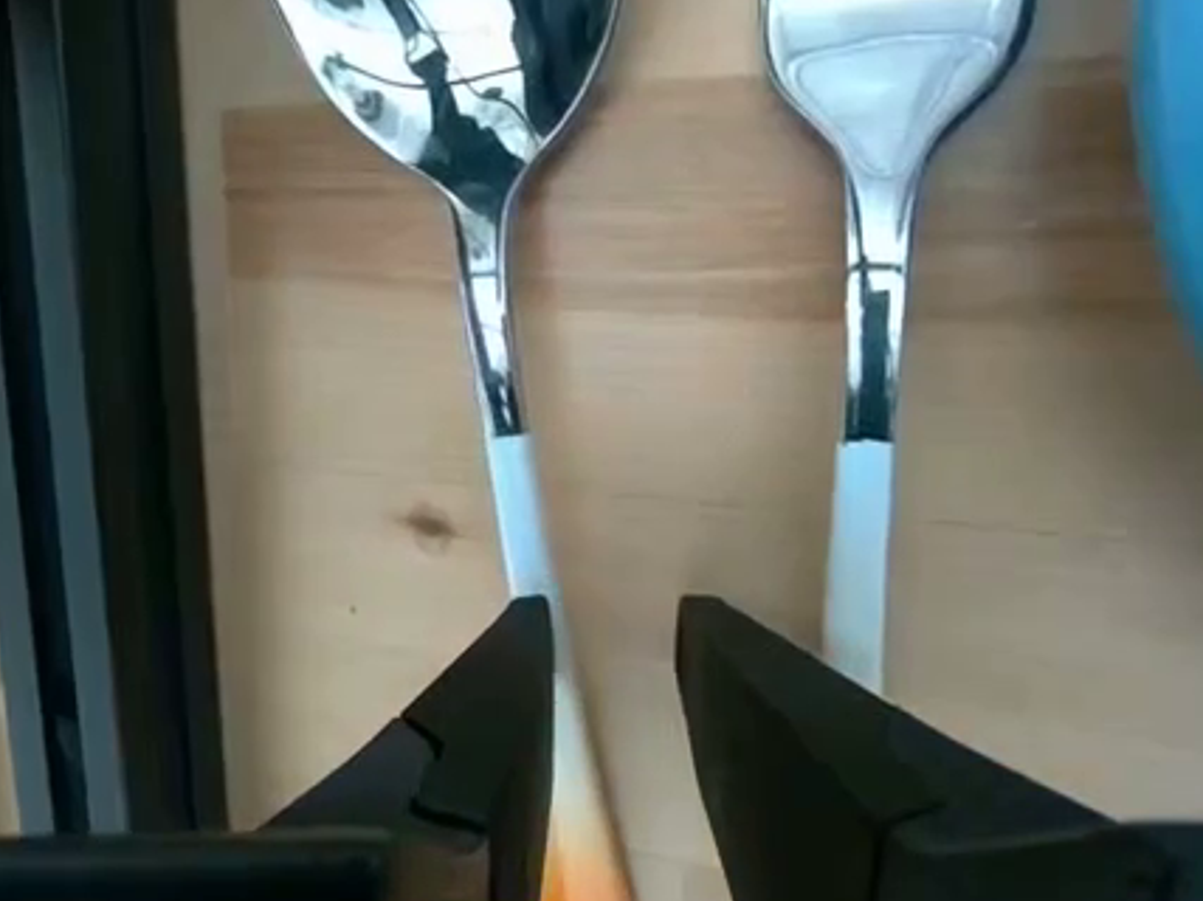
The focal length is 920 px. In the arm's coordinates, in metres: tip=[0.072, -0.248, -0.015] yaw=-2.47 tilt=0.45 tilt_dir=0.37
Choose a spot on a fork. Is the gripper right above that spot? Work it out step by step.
Fork: pixel (871, 122)
Going straight down, the gripper lands at: (623, 614)
Gap right in the picture: about 0.026 m
Gap up in the picture: about 0.056 m
Picture right, in the arm's axes = (cos(yaw), sin(yaw)) = (cos(-2.47), sin(-2.47)) = (-0.783, -0.622)
Picture up, in the arm's axes = (-sin(yaw), cos(yaw)) = (0.622, -0.783)
Move = gap right * picture right + gap up * picture up = 0.026 * (-0.783, -0.622) + 0.056 * (0.622, -0.783) = (0.014, -0.060) m
Target = tip + move = (0.072, -0.248) + (0.014, -0.060) = (0.086, -0.308) m
Length of the move = sqrt(0.014^2 + (-0.060)^2) = 0.062 m
Lined up (within 0.02 m)? 0.062 >= 0.02, so no
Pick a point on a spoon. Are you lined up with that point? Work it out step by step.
Spoon: pixel (463, 122)
Going straight down, the gripper lands at: (623, 614)
Gap right in the picture: about -0.017 m
Gap up in the picture: about 0.059 m
Picture right, in the arm's axes = (cos(yaw), sin(yaw)) = (cos(-2.47), sin(-2.47)) = (-0.783, -0.622)
Picture up, in the arm's axes = (-sin(yaw), cos(yaw)) = (0.622, -0.783)
Move = gap right * picture right + gap up * picture up = -0.017 * (-0.783, -0.622) + 0.059 * (0.622, -0.783) = (0.050, -0.036) m
Target = tip + move = (0.072, -0.248) + (0.050, -0.036) = (0.122, -0.284) m
Length of the move = sqrt(0.050^2 + (-0.036)^2) = 0.062 m
Lined up (within 0.02 m)? 0.062 >= 0.02, so no
